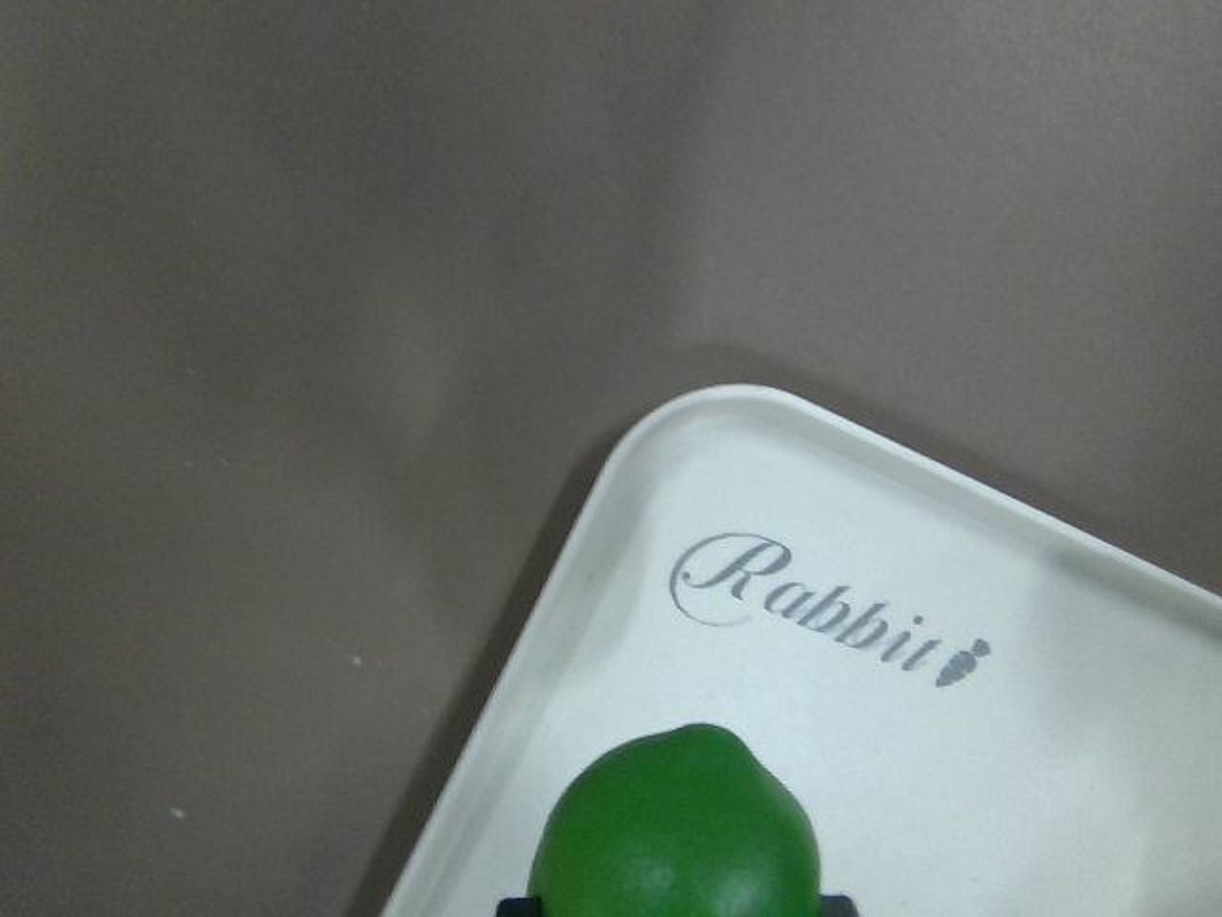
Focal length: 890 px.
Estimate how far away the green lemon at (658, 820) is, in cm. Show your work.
True size ~ 4.6 cm
Edge pixels: (548, 820), (808, 820)
Size in pixels = 808 - 548 = 260 px
Distance from the camera = focal length * true size / size in pixels = 890 * 4.6 / 260 = 15.7 cm
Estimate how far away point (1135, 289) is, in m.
0.224
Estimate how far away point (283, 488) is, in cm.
22.0
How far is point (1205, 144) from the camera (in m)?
0.219
